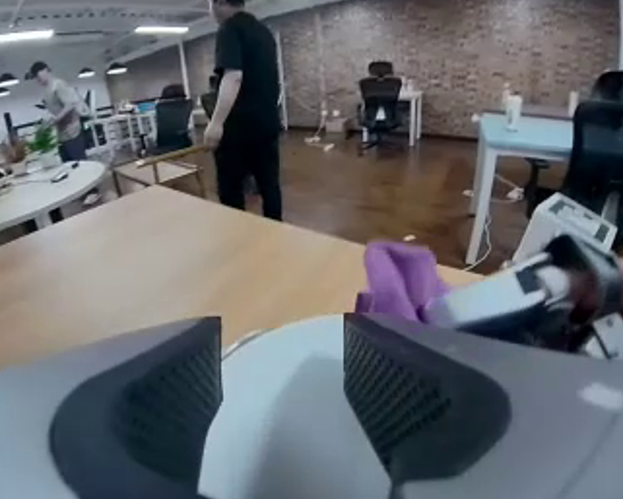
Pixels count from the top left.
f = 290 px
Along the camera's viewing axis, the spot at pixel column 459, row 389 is 6.8 centimetres out.
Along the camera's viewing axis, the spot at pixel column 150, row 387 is 6.7 centimetres out.
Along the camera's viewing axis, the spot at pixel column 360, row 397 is 11.4 centimetres out.
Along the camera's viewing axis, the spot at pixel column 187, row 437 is 8.8 centimetres out.
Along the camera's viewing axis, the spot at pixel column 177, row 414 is 8.1 centimetres out.
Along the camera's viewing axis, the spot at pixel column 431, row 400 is 7.6 centimetres out.
